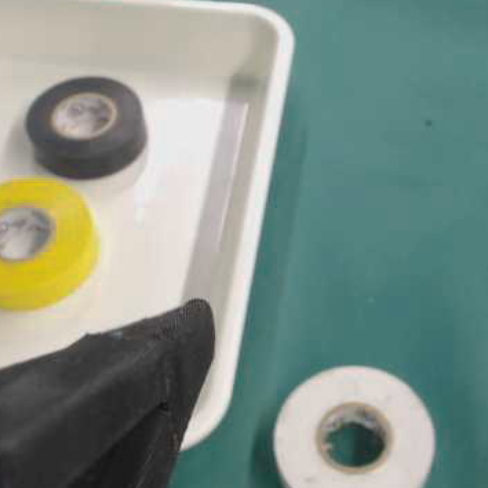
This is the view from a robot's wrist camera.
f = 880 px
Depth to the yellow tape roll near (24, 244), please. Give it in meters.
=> Looks like 0.47m.
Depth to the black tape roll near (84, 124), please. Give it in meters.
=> Looks like 0.51m.
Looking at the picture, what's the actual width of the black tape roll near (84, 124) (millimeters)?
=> Looks like 63mm.
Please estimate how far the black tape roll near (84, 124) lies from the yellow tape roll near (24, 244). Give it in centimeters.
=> Estimated: 8cm.
